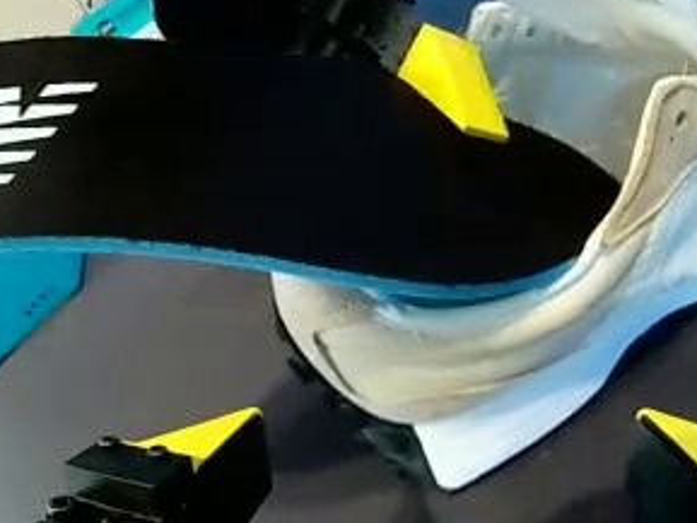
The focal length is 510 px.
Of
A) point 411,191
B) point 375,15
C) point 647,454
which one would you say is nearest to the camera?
point 647,454

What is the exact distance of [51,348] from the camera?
397 millimetres

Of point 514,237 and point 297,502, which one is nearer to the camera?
point 514,237

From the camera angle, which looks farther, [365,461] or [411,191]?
[365,461]

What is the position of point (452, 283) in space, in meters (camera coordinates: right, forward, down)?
(0.022, 0.106, 0.005)

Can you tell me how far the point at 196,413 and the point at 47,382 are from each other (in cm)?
20.0

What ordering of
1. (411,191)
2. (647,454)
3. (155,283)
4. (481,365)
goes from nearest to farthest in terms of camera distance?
(647,454), (411,191), (481,365), (155,283)

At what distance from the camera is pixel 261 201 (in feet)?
0.332

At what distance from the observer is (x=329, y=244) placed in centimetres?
10.1

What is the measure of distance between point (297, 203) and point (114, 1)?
1.725 metres

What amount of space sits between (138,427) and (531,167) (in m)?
0.269

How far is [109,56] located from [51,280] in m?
0.377

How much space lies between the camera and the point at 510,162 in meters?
0.139

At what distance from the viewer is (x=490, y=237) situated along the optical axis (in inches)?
4.63

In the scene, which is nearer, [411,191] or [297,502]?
[411,191]

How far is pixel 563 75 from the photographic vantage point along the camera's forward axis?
0.166 meters

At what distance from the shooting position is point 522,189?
0.133 m

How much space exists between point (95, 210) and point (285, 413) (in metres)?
0.179

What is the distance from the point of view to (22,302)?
16.26 inches

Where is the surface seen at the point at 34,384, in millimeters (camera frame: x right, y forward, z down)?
(-281, 380, 110)

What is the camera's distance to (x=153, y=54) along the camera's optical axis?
116 mm

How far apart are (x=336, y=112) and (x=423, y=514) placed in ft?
0.498

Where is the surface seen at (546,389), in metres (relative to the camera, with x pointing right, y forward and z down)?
(0.066, 0.161, 0.045)
